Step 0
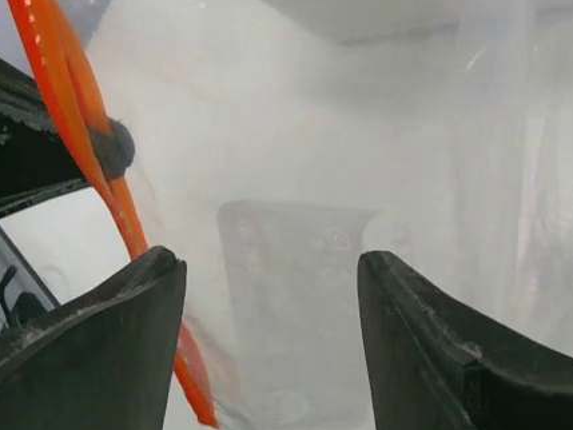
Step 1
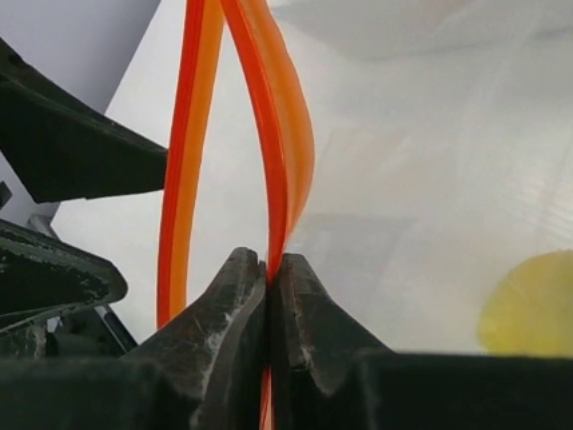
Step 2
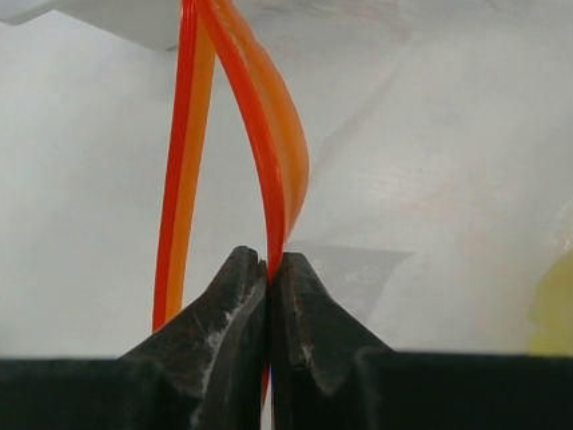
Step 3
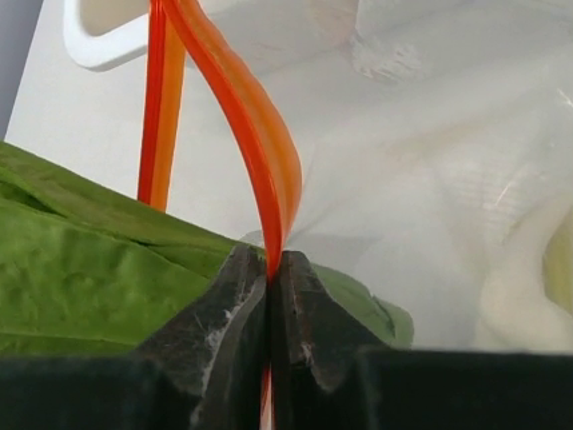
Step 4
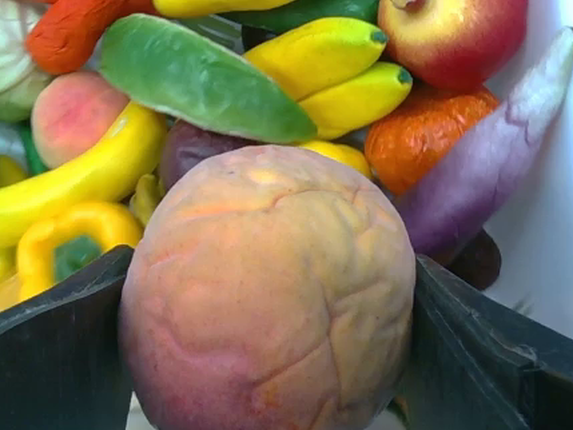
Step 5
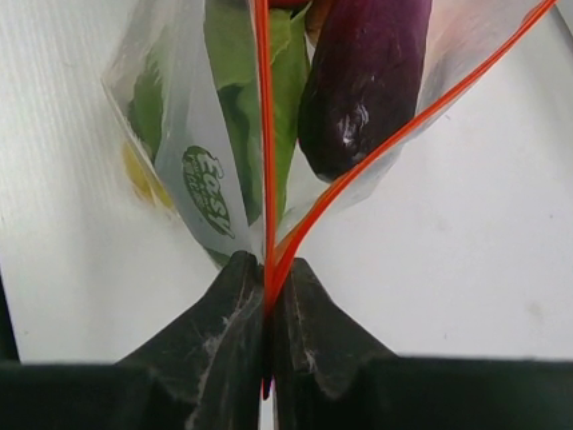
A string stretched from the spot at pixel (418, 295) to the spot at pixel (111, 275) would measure 0.208 m.
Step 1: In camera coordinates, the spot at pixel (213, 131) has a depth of 0.584 m.
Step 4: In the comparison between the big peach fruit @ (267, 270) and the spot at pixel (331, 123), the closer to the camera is the big peach fruit @ (267, 270).
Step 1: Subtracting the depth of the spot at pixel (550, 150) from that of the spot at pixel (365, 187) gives 0.086 m.
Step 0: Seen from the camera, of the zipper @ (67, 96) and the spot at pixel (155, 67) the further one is the spot at pixel (155, 67).
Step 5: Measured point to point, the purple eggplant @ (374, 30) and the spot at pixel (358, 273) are 0.220 m apart.
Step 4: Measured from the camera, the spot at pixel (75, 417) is 0.088 m away.
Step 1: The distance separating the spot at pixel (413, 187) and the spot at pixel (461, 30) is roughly 0.114 m.
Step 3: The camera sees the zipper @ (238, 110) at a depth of 0.136 m.
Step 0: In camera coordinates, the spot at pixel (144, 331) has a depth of 0.113 m.
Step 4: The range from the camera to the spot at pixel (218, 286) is 0.094 m.
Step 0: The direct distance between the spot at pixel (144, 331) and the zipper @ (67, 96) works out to 0.087 m.
